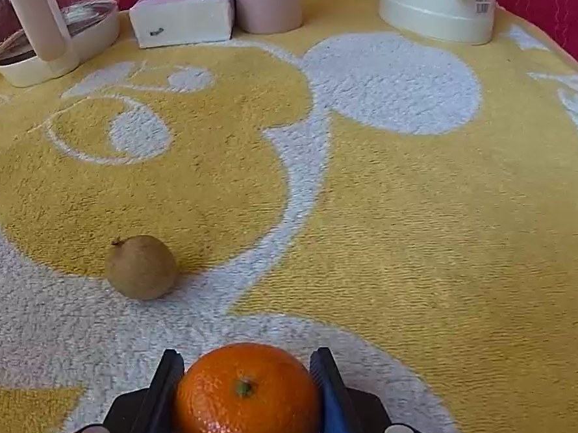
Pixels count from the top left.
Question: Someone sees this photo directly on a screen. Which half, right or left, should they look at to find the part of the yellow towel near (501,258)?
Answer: right

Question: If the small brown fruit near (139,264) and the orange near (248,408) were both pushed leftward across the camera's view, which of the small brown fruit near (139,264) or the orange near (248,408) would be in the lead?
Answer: the small brown fruit

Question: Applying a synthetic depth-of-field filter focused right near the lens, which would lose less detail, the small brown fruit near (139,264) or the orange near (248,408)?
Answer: the orange

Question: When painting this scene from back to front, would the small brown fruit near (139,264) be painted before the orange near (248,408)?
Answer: yes

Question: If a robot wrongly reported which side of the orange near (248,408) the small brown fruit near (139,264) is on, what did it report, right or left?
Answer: right

